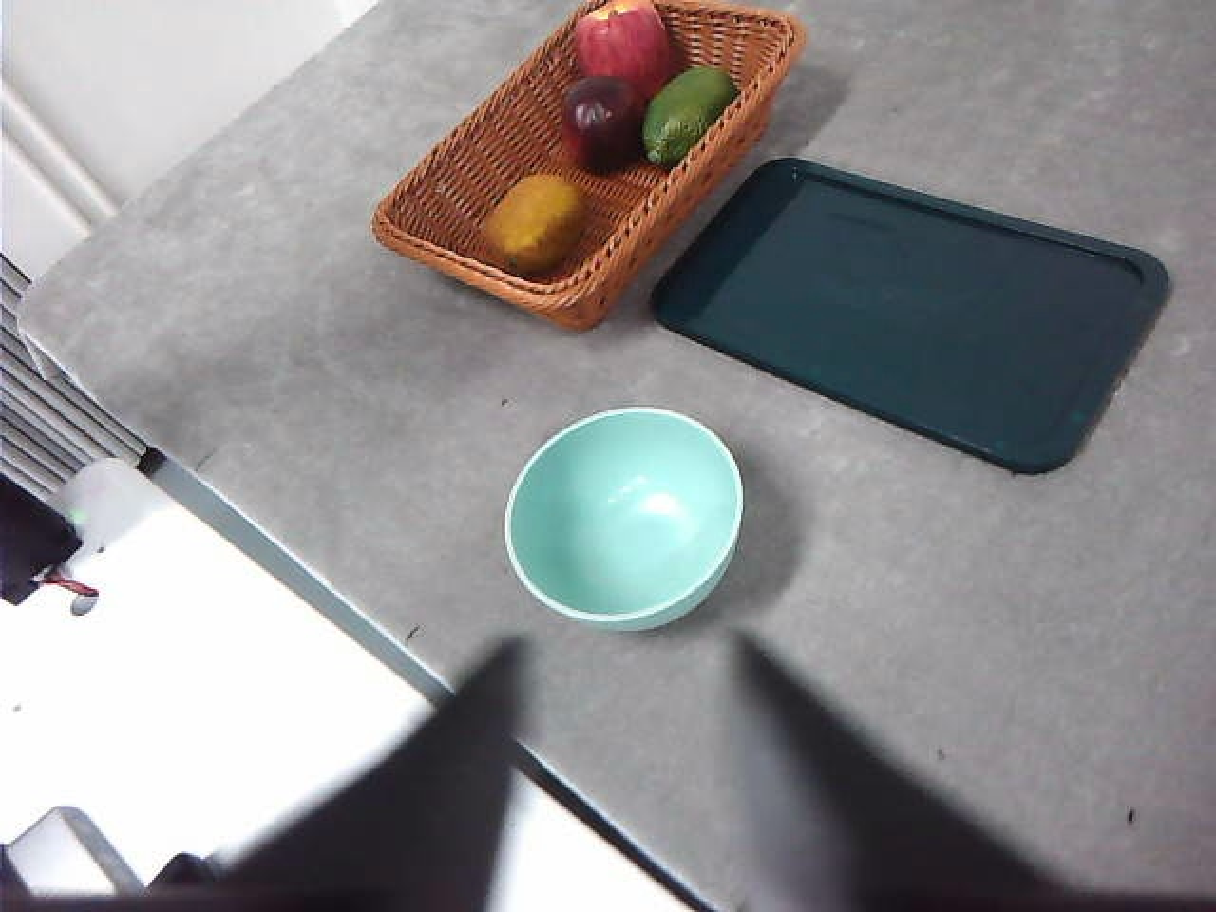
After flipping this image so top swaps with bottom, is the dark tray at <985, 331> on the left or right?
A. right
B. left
A

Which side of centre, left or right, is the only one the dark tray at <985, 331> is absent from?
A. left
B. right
A

